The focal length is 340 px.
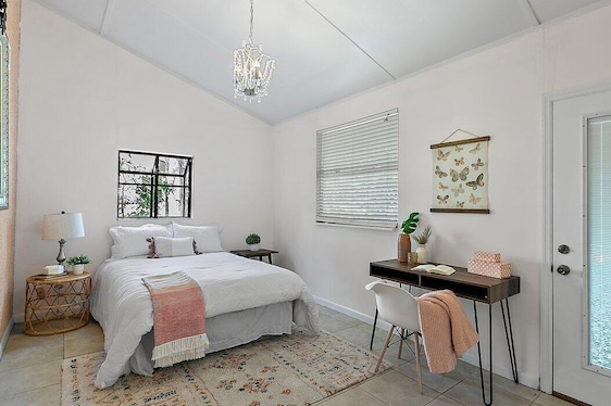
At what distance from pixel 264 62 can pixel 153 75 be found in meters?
1.73

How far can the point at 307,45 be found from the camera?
3302 mm

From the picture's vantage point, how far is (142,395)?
227 centimetres

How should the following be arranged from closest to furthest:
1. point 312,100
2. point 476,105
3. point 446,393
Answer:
1. point 446,393
2. point 476,105
3. point 312,100

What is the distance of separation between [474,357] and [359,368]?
0.97 metres

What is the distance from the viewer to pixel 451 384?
2.45 meters

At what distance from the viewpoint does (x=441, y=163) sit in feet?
9.93

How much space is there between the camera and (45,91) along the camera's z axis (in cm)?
379

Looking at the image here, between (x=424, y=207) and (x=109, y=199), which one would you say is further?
(x=109, y=199)

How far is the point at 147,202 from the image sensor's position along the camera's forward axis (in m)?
4.60

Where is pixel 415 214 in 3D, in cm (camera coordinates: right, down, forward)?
(103, 11, 315)

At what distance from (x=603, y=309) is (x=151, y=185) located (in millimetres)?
4768

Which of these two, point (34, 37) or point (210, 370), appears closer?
point (210, 370)

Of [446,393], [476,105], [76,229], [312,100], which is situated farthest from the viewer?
[312,100]

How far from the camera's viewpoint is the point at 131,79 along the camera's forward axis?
4295 millimetres

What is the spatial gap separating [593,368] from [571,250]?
0.76 meters

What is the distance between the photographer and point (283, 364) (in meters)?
2.74

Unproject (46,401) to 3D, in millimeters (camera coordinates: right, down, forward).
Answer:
(-1680, 1287, 2217)

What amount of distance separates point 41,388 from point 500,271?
10.9 feet

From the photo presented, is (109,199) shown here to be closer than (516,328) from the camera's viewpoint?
No

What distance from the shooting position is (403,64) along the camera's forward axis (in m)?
3.20

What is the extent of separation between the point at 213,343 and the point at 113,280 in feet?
3.75

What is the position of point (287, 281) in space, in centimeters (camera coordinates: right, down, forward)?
(-17, 75, 321)
